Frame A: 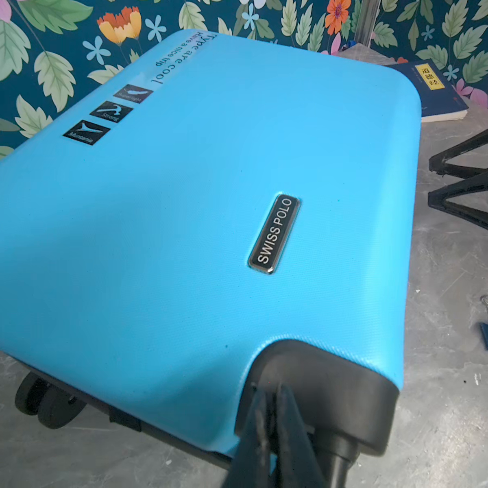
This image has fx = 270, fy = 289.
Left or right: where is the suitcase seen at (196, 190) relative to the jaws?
Left, no doubt.

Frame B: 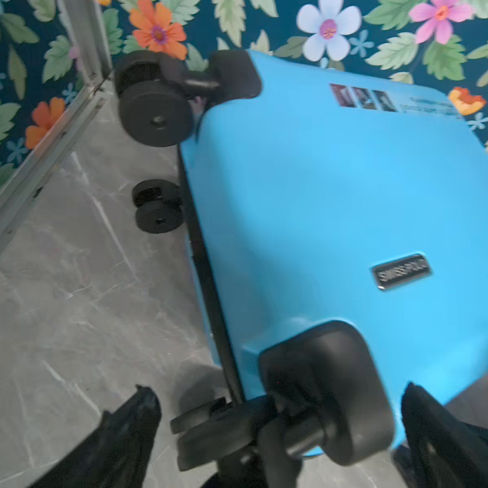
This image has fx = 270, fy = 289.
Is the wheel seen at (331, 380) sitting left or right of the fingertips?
Confirmed: right.

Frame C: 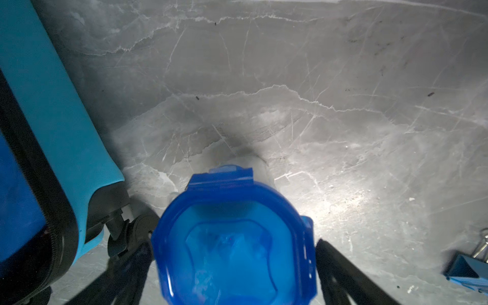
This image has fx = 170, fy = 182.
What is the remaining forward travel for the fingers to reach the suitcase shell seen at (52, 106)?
Around 12.1 cm forward.

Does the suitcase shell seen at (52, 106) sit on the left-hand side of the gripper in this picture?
yes

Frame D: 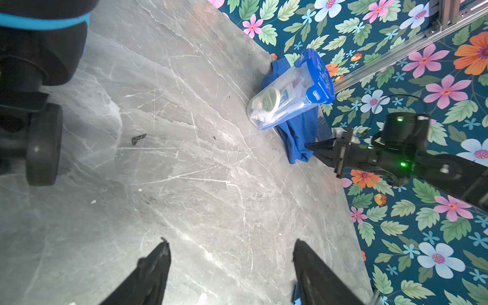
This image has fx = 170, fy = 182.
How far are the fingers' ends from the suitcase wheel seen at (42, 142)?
It's 13.4 cm.

